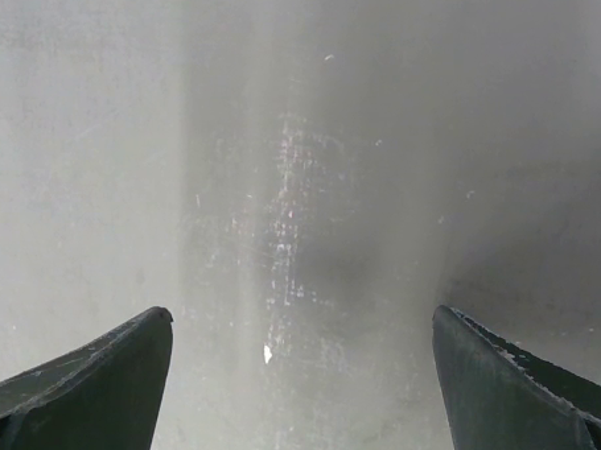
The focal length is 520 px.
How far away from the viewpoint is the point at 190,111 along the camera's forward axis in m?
0.177

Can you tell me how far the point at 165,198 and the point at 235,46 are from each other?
0.196 ft

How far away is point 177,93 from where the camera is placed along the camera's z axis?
178 millimetres

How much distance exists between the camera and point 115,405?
0.343 feet

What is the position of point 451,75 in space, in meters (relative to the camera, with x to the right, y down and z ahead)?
(0.039, -0.039, 0.136)

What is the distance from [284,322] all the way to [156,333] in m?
0.054

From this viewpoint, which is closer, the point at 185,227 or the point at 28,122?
the point at 185,227

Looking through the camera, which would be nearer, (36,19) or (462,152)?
(462,152)

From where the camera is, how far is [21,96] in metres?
0.215

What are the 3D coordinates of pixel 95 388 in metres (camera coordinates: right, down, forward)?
(-0.038, 0.030, 0.095)

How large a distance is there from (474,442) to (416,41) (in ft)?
0.332

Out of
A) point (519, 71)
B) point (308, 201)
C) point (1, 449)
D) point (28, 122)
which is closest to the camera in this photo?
point (1, 449)

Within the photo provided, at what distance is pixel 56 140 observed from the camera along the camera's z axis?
0.691 feet

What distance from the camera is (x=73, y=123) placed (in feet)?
0.669

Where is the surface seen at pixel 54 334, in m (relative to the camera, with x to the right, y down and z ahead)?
(-0.112, 0.050, 0.235)

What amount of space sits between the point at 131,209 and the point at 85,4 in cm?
7.5

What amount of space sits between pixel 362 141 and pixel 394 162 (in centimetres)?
1.1

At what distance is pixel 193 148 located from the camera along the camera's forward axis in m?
0.179

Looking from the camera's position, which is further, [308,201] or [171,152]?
[171,152]

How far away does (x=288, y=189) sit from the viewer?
0.540 feet

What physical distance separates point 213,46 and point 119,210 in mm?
74

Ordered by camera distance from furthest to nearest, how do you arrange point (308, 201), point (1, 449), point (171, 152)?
point (171, 152), point (308, 201), point (1, 449)

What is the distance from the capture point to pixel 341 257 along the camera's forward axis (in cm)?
16.1
